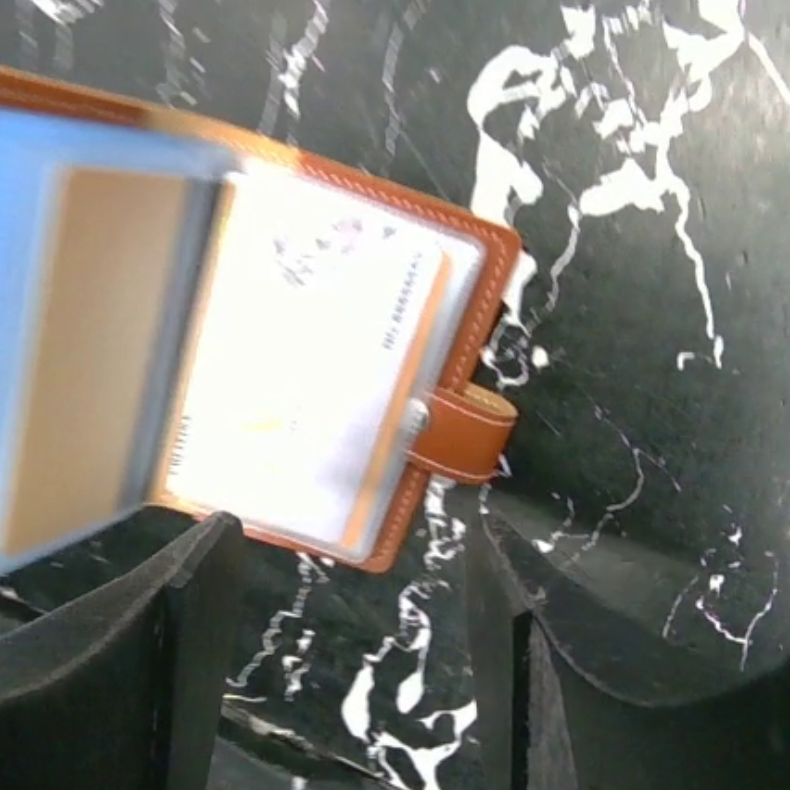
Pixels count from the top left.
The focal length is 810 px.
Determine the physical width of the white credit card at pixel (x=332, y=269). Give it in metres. approximately 0.051 metres
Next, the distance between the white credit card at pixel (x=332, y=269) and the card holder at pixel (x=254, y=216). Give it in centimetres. approximately 2.0 centimetres
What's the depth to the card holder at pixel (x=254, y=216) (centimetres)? approximately 17.3 centimetres
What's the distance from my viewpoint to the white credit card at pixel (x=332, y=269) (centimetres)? approximately 17.6 centimetres
